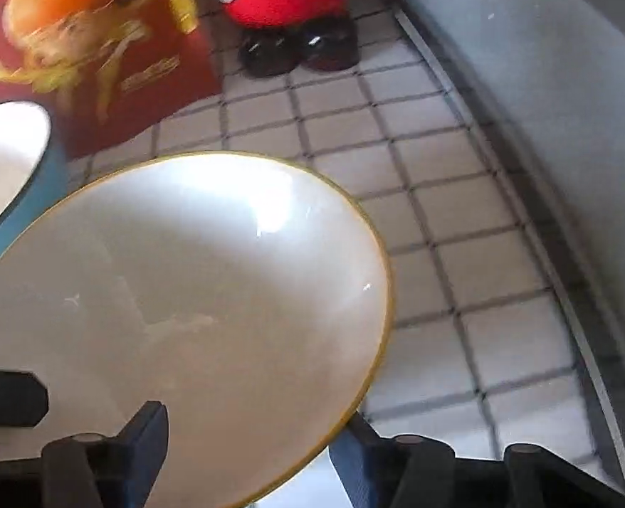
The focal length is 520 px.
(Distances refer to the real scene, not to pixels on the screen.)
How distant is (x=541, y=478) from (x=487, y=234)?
180 millimetres

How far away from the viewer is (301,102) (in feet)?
1.098

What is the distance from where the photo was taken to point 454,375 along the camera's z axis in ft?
0.665

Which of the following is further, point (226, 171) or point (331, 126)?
point (331, 126)

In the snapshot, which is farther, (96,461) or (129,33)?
(129,33)

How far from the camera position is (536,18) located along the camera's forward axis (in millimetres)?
177

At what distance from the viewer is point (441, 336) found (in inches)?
8.48

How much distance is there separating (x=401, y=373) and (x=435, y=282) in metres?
0.047

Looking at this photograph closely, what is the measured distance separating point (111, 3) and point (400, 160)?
18.9 cm

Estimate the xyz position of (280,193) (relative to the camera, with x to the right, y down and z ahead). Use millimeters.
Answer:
(-10, -19, 167)

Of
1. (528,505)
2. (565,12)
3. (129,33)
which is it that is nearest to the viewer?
(528,505)

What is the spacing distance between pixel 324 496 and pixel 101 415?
85 mm

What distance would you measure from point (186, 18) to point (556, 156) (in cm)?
23.1

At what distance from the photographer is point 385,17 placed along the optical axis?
0.387 m

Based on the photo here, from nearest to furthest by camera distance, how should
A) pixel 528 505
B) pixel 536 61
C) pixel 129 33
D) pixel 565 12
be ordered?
pixel 528 505
pixel 565 12
pixel 536 61
pixel 129 33

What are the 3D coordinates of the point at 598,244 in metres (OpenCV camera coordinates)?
(0.099, -0.005, 0.167)

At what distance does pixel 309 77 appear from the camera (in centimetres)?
35.3

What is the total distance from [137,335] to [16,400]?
0.046 m

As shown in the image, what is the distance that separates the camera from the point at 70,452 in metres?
0.080

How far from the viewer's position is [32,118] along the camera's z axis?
0.252 metres

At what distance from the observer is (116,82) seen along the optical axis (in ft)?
1.019

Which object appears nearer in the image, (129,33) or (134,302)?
(134,302)

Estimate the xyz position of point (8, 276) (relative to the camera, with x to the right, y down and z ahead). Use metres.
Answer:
(-0.099, 0.006, 0.155)
